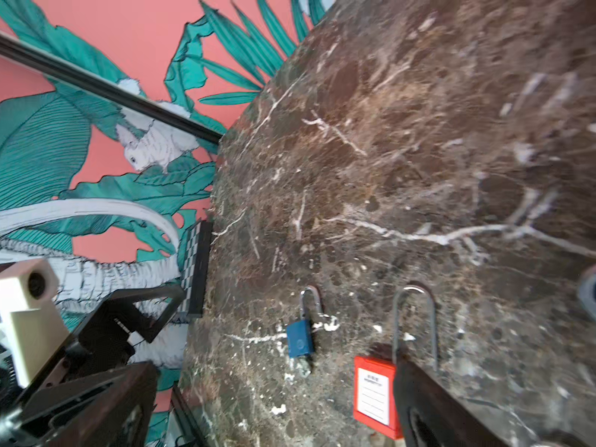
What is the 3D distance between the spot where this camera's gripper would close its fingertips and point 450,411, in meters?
0.056

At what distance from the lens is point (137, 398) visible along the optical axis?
76mm

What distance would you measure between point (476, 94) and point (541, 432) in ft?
0.692

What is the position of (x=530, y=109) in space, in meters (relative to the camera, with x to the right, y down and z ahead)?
(0.152, -0.071, 0.186)

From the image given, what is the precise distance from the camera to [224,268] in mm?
556

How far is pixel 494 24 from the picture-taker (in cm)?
21.7

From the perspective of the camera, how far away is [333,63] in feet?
1.251

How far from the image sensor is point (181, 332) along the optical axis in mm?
702

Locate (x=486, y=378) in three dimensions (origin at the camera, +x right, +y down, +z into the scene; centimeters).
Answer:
(11.8, 9.2, 16.8)

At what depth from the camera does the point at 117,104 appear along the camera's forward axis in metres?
0.688

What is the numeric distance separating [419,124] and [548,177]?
0.105 m

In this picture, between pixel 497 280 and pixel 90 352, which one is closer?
pixel 497 280

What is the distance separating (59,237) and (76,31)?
0.451m

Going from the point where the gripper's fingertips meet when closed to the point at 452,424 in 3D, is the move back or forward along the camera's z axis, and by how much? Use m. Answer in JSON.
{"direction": "back", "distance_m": 0.027}

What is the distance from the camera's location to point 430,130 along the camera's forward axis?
0.779 ft

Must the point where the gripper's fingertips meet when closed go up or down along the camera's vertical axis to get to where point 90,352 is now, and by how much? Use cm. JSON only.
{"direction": "down", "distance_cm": 5.2}

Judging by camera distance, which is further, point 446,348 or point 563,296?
point 446,348

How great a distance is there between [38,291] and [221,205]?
1.673 feet

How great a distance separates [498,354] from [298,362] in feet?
0.657

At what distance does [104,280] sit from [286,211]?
1.824ft

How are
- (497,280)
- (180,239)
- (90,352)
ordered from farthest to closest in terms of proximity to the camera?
1. (180,239)
2. (90,352)
3. (497,280)

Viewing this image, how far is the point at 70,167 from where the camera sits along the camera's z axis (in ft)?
1.957

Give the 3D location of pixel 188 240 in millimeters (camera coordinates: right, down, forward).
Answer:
(-333, 50, 725)

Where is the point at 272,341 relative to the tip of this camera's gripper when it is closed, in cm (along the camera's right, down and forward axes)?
(-2.6, 10.4, 25.8)

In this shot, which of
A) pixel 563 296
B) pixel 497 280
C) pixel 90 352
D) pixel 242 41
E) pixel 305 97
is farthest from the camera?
pixel 242 41

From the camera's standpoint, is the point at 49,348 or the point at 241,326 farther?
the point at 241,326

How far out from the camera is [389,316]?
227 mm
